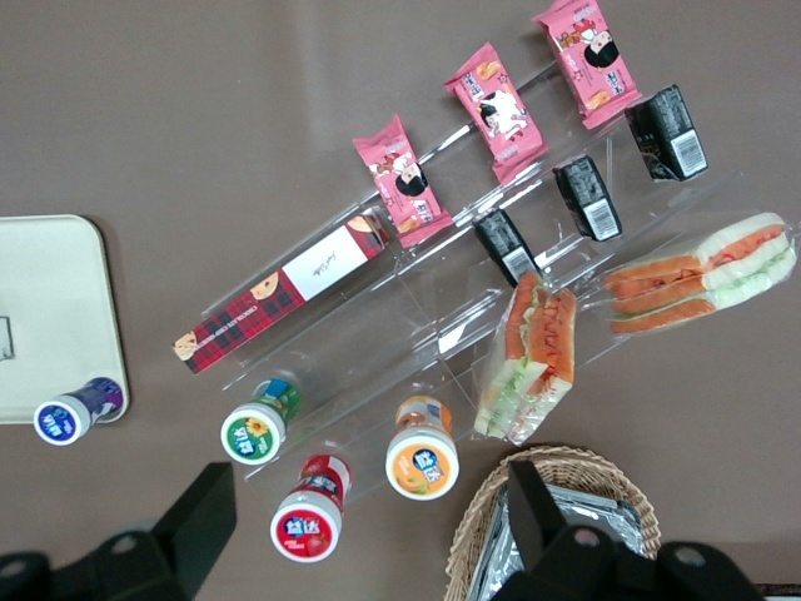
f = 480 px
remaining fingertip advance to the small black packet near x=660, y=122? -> 0.25 m
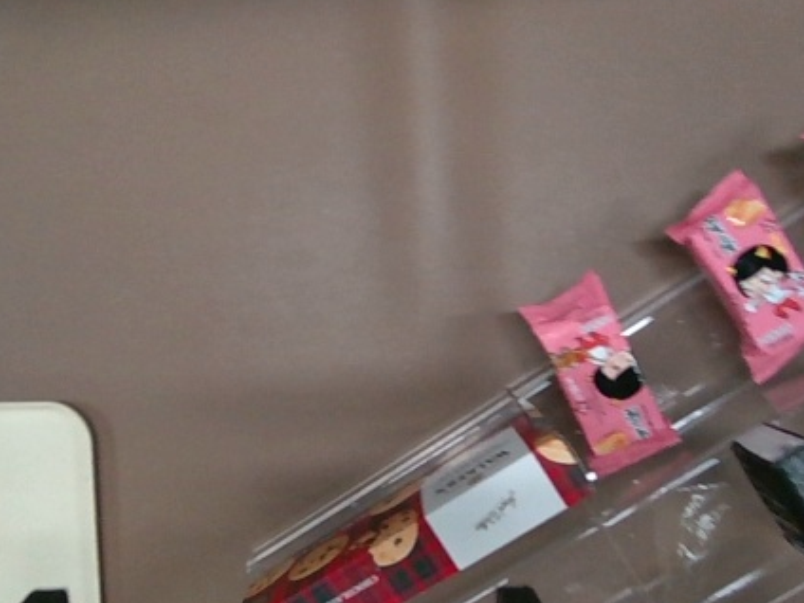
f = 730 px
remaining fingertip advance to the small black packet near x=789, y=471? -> 0.22 m
